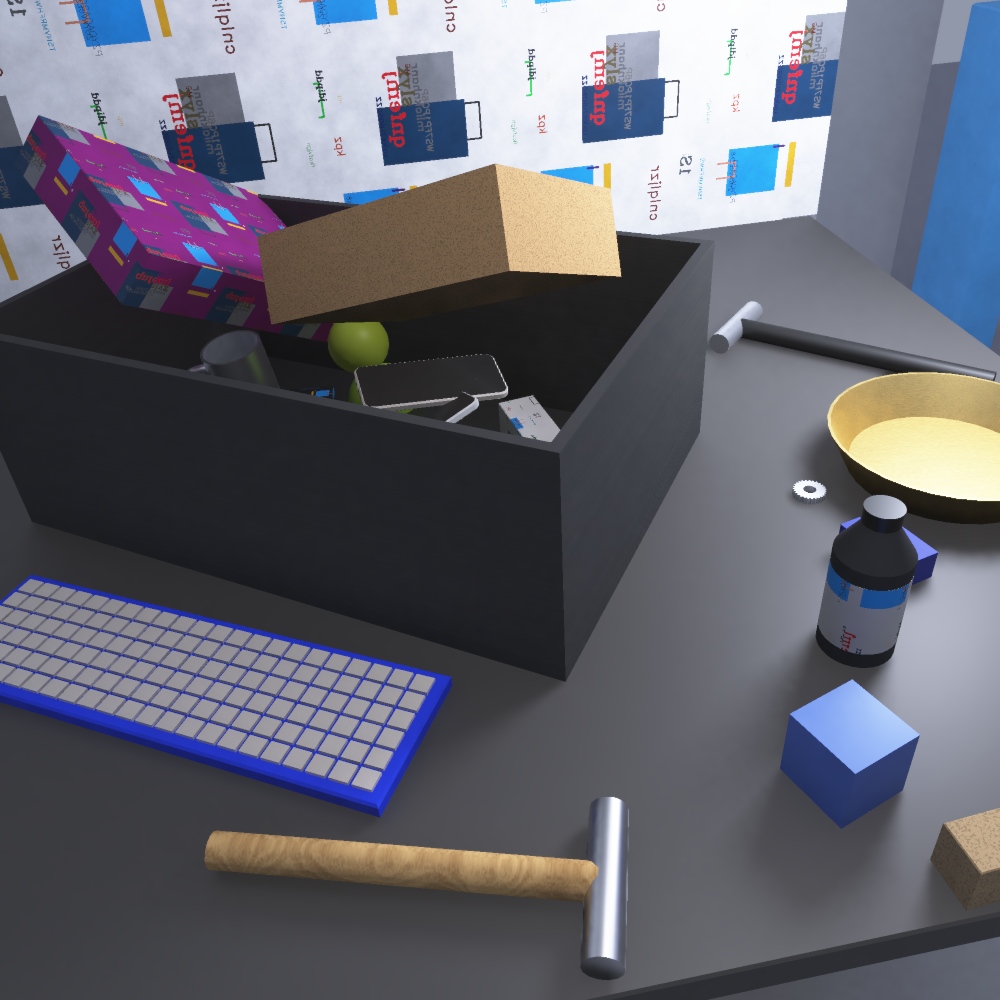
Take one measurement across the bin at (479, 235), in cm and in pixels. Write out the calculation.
Physical size ≈ 32.8 cm
Opposite edges: (264, 280), (612, 208)
Size in the image = √((612 − 264)² + (280 − 208)²) = 355 px
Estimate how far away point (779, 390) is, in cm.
110.1
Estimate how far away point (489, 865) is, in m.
0.594
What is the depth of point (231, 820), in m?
0.663
